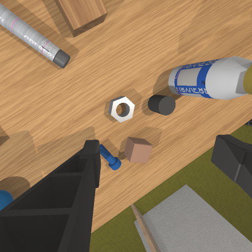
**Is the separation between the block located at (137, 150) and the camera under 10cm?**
No.

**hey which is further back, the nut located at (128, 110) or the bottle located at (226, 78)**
The nut.

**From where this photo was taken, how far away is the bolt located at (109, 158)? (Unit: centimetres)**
Around 22cm.

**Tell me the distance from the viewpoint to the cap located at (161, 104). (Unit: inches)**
Around 8in.

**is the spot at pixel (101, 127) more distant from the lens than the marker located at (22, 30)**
Yes.

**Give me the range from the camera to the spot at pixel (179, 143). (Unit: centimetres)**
Around 28cm.

